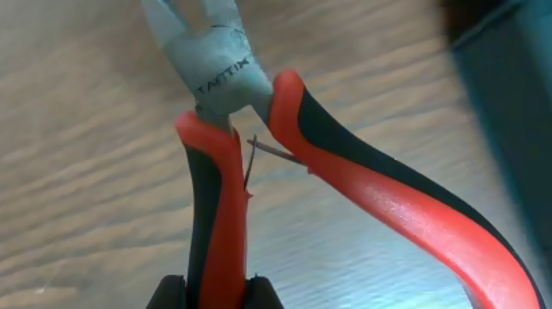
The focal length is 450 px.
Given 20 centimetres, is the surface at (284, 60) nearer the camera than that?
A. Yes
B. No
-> B
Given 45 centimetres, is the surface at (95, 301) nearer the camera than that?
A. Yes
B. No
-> A
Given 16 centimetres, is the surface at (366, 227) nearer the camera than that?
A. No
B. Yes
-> A
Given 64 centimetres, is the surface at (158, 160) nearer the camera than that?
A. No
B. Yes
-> B
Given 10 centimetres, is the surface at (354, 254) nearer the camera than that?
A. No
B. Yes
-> A
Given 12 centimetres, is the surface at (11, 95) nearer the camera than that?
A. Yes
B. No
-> B
